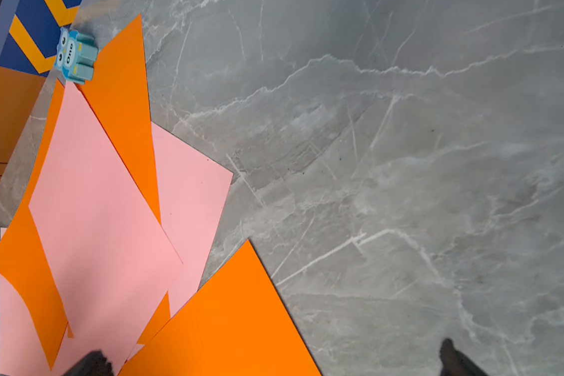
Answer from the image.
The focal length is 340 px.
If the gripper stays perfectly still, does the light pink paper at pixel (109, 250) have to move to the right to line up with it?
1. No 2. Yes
2
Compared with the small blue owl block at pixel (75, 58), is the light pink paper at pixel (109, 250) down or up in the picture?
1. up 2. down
2
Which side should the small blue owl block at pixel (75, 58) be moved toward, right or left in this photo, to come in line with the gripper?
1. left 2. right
2
